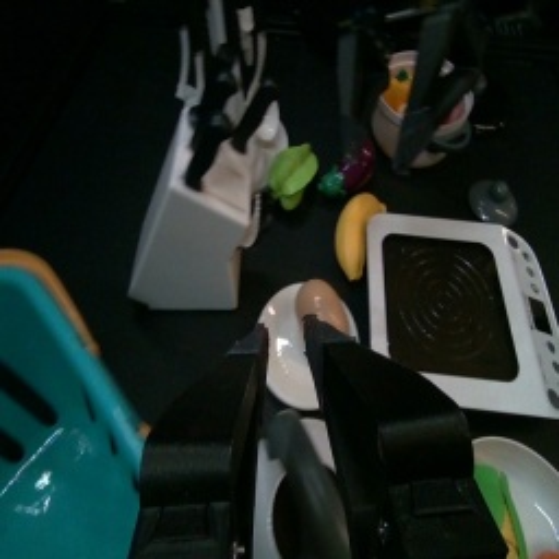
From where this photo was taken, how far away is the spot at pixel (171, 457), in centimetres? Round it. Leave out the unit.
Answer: 7
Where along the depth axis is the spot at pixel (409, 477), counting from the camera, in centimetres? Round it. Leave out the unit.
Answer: 7
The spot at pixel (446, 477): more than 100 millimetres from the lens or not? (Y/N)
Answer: N.
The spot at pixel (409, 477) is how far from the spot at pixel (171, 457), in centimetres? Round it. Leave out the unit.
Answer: 5
